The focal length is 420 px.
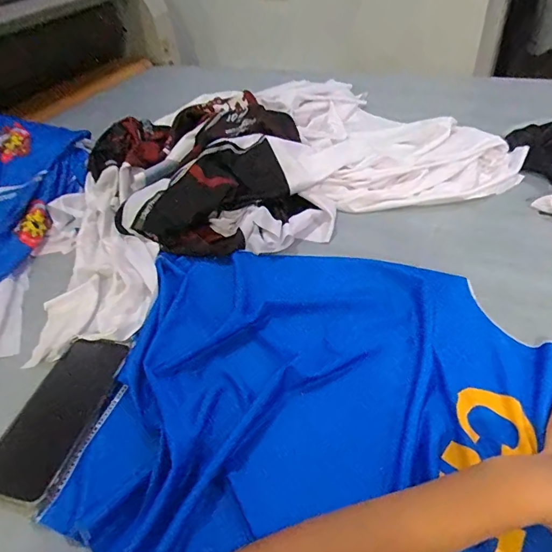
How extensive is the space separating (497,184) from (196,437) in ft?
1.837

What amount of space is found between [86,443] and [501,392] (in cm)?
39.4

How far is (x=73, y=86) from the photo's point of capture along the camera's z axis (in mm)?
1259

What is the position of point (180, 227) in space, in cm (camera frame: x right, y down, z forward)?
(-13.9, -7.0, 60.9)

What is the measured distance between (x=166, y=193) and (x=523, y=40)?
1.917 meters

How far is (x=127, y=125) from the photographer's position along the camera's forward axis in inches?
28.35

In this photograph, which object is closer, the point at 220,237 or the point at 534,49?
the point at 220,237

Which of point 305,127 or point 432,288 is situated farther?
point 305,127

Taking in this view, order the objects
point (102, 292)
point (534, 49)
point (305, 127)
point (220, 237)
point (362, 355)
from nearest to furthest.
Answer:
point (362, 355) < point (102, 292) < point (220, 237) < point (305, 127) < point (534, 49)

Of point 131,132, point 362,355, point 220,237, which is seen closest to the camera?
point 362,355

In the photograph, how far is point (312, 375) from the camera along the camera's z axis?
0.419 meters

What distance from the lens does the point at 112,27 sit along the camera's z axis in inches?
54.36

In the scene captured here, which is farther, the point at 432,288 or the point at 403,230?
the point at 403,230

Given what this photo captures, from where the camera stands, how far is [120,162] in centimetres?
64.6

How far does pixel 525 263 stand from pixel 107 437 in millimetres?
515

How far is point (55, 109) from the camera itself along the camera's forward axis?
118.8 cm

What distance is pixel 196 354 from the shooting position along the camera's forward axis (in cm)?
45.0

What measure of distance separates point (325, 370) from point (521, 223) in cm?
36.0

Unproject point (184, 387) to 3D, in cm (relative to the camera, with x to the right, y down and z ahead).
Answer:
(-9.2, 11.2, 41.7)

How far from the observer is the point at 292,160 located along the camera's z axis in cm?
64.3

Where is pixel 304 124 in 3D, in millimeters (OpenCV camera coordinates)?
(55, -297, 818)

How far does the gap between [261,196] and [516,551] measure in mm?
486

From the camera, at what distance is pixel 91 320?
20.19 inches
